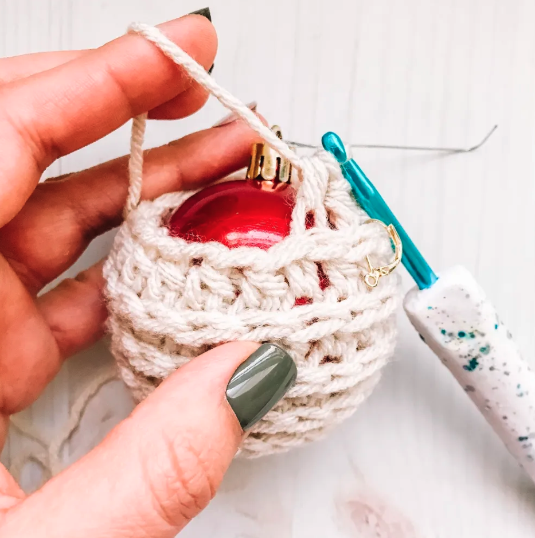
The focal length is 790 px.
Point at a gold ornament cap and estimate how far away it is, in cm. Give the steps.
Position in the image: (269, 163)
Edge pixels: (271, 127), (275, 186)
Apparent size = √((275 − 271)² + (186 − 127)²) = 59 px
Real size ≈ 1.3 cm
Distance = focal length × real size ÷ apparent size = 790 × 1.3 ÷ 59 = 17.4 cm
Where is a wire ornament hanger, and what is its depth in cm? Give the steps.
Position in the image: (405, 147)
Edge pixels: (288, 145), (484, 143)
Apparent size = √((484 − 288)² + (145 − 143)²) = 196 px
Real size ≈ 5.2 cm
Distance = focal length × real size ÷ apparent size = 790 × 5.2 ÷ 196 = 21.0 cm
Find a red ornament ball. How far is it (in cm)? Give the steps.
Position in the image: (235, 215)
Edge pixels: (168, 221), (292, 209)
Apparent size = √((292 − 168)² + (221 − 209)²) = 125 px
Real size ≈ 2.5 cm
Distance = focal length × real size ÷ apparent size = 790 × 2.5 ÷ 125 = 15.8 cm
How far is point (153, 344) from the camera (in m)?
0.162
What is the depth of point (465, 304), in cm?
17.3
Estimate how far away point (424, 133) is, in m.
0.208
